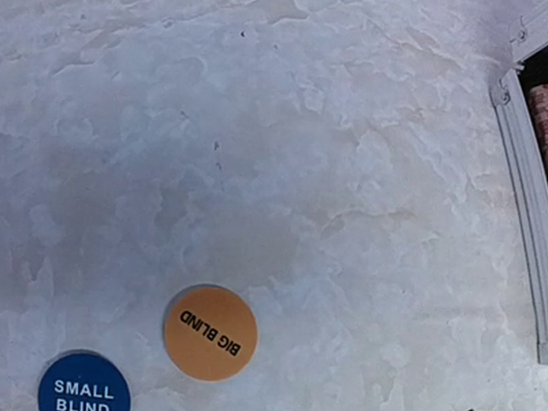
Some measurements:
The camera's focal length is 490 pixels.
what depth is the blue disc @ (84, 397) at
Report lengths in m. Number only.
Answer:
0.219
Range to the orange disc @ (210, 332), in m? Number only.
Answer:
0.244
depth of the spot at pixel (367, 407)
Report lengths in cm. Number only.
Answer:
24.8
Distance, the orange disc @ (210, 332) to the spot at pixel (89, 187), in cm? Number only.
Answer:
10.5
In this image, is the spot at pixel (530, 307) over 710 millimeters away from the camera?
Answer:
no
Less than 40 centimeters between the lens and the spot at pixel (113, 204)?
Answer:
yes
